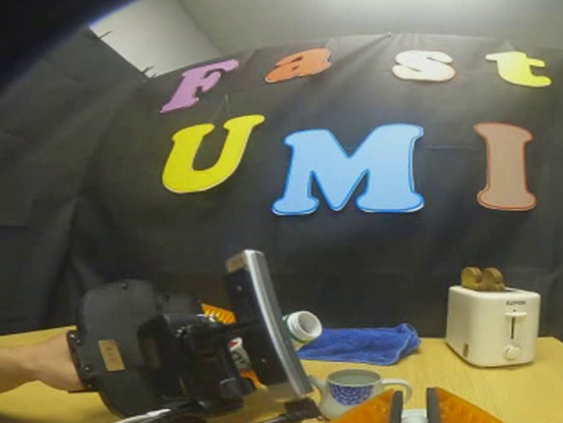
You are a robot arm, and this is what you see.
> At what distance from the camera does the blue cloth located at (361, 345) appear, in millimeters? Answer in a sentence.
The depth of the blue cloth located at (361, 345) is 528mm.
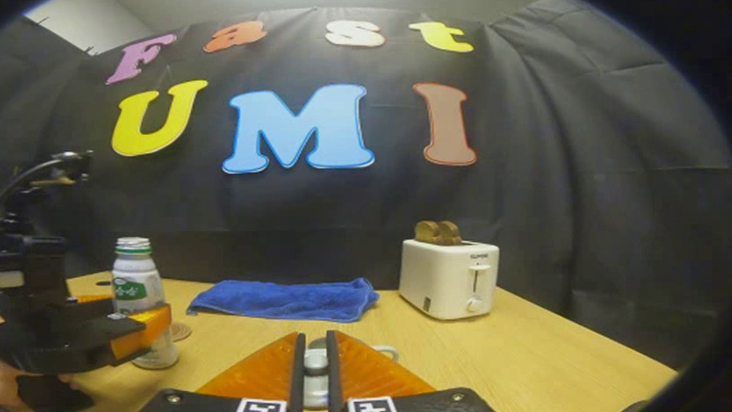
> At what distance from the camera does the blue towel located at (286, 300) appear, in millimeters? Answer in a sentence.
The depth of the blue towel located at (286, 300) is 483mm.
